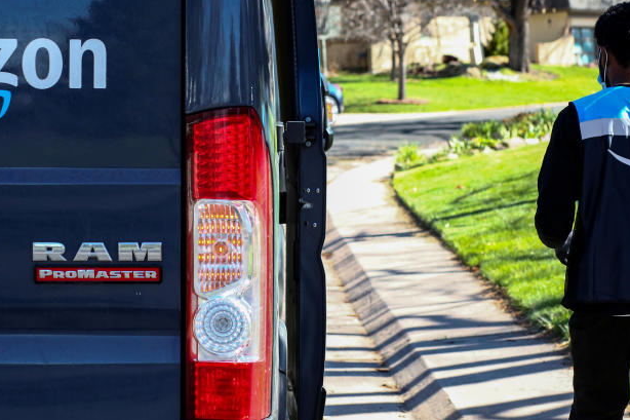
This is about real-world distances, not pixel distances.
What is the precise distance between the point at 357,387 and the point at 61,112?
4496mm

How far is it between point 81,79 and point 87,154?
0.56ft

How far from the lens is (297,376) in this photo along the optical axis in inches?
143

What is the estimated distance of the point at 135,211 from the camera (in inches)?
102

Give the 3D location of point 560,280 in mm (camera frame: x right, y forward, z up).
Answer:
(1814, 8460, -523)

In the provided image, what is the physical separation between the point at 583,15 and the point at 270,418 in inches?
2425

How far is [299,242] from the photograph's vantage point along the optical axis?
11.2 ft

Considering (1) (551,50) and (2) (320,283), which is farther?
(1) (551,50)

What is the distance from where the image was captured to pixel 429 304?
8.53 meters

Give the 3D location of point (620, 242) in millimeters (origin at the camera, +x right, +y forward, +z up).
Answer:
(943, 3542, -101)

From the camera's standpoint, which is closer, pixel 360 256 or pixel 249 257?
pixel 249 257

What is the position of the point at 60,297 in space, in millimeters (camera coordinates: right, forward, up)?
(-583, 2596, -200)

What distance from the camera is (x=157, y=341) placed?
2.63 m

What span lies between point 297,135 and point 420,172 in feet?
47.4

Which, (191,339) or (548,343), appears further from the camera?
(548,343)

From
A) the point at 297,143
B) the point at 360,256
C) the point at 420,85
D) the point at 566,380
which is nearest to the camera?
the point at 297,143

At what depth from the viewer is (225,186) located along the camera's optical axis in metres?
2.61

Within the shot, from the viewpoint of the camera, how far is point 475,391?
6135 mm

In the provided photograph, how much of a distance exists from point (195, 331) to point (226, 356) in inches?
3.7

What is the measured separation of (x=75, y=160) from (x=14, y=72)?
0.24m

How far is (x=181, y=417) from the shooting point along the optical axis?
8.68 feet

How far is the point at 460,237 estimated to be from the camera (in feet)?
36.5

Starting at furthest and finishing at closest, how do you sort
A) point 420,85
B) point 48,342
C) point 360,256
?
point 420,85 → point 360,256 → point 48,342
